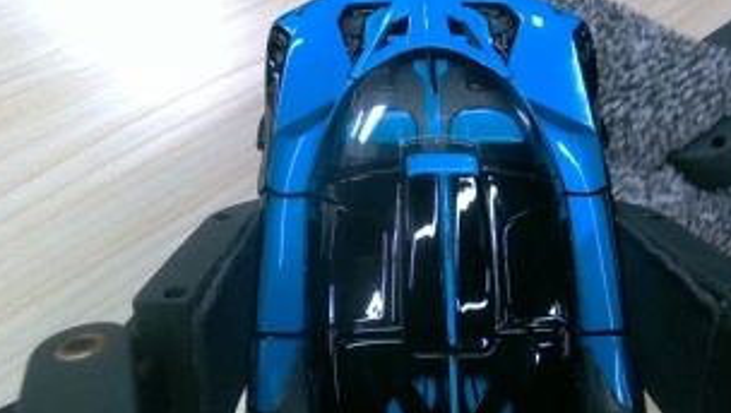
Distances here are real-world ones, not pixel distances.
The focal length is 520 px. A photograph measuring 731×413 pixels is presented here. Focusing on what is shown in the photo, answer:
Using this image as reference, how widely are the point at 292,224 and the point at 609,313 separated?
0.051 metres

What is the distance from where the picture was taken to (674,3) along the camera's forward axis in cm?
30.7

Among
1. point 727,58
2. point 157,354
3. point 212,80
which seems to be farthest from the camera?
point 212,80

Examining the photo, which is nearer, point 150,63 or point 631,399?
point 631,399

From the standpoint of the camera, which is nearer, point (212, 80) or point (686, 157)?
point (686, 157)

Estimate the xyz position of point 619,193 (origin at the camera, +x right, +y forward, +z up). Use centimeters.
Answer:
(6.6, 13.4, 0.3)

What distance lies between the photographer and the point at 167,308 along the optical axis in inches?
2.54

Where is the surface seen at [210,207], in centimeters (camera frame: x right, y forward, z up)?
(-6.1, 20.6, 0.0)

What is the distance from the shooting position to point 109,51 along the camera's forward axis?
247mm

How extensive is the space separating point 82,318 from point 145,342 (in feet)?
0.440

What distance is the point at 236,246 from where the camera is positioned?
7.9 centimetres

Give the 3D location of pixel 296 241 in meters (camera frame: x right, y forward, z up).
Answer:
(-0.011, 0.084, -0.006)

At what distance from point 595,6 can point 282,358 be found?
0.119 meters

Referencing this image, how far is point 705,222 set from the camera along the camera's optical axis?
130 millimetres

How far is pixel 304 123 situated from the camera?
0.089 meters

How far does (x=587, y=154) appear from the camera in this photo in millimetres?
83

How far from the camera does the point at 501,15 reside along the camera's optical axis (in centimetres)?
9.8

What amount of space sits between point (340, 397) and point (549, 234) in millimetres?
39

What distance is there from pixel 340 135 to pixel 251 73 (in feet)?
0.570

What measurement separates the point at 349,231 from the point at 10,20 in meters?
0.257

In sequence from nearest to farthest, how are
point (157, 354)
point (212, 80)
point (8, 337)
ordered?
1. point (157, 354)
2. point (8, 337)
3. point (212, 80)

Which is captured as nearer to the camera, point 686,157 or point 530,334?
point 530,334

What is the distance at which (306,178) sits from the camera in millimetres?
86
